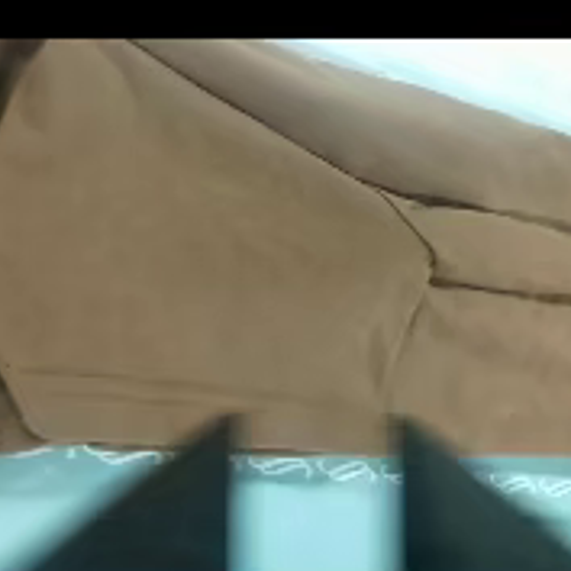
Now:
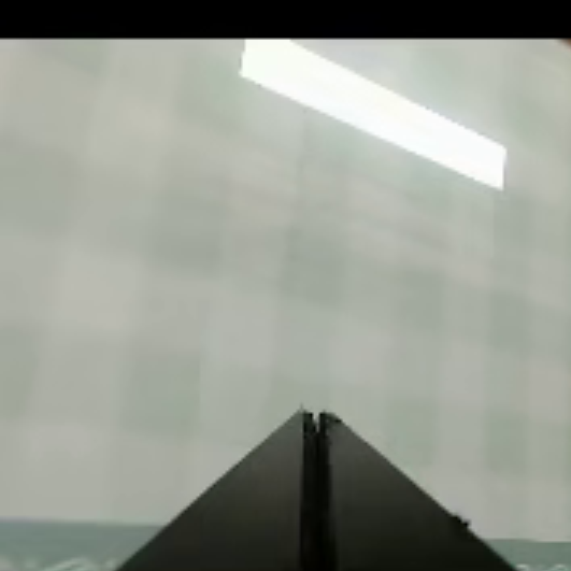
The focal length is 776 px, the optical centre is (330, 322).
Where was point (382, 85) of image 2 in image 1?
out of view
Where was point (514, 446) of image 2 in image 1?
out of view
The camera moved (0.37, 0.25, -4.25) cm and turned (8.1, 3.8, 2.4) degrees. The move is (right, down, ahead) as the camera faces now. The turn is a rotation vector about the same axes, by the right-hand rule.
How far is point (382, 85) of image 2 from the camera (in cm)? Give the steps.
Match in image 1: out of view, so can't triangulate
Depth by eye ~ 45.8 cm
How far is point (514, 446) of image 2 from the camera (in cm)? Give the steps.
Match in image 1: out of view, so can't triangulate
Depth by eye ~ 48.0 cm
